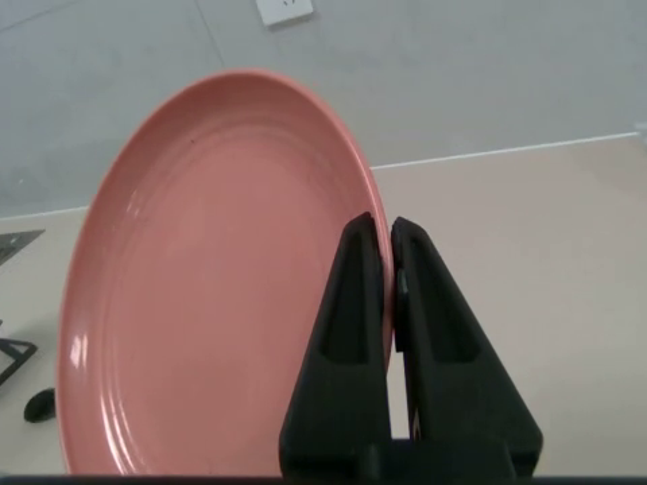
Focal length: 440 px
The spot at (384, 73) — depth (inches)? Looks like 26.6 inches.
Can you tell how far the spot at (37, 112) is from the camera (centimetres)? Close to 98.2 centimetres.
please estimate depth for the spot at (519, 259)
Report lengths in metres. 0.481 metres, roughly.
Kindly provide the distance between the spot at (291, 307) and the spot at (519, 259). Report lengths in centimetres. 40.6 centimetres
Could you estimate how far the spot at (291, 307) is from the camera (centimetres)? It's roughly 14.7 centimetres from the lens.
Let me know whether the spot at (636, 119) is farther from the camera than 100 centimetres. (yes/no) No
